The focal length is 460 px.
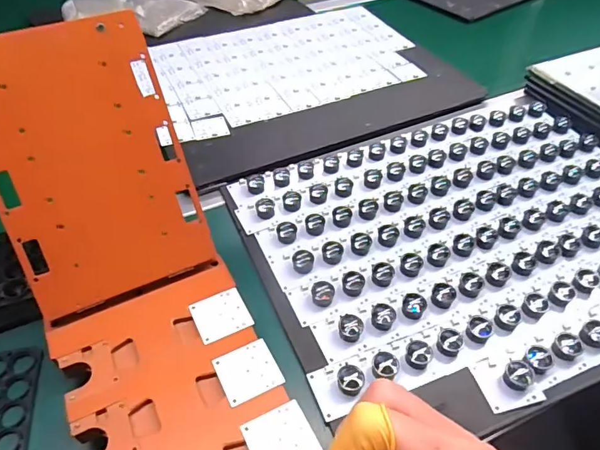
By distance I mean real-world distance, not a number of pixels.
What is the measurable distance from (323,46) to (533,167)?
0.399 m

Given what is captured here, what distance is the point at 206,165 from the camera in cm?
58.9

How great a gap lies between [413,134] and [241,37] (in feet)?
1.208

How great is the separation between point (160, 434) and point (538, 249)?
1.364 feet

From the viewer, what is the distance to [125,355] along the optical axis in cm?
38.4

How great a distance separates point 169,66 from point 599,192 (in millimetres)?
630

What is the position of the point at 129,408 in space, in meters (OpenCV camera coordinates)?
(-0.135, 0.145, 0.354)

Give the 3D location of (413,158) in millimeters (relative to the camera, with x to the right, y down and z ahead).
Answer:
(143, -84, 592)

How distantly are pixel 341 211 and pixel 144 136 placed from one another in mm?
229

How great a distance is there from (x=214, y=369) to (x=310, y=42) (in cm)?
62.5

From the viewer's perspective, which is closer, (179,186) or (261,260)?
(179,186)

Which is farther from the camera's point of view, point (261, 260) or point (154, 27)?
point (154, 27)

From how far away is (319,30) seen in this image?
83.4cm

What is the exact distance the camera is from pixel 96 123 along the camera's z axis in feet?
1.302

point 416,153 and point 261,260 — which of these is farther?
point 416,153

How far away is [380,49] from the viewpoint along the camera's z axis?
797 millimetres

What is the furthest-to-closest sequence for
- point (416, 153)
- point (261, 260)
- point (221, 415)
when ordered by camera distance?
point (416, 153) > point (261, 260) > point (221, 415)

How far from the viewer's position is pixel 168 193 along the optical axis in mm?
415

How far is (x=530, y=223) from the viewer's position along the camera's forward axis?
53.3 cm

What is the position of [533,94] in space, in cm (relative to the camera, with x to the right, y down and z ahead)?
(35.6, -19.9, 72.3)

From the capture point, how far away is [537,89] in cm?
71.3

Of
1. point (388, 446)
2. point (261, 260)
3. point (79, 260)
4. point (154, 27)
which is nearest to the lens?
point (388, 446)

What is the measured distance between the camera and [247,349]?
15.37 inches
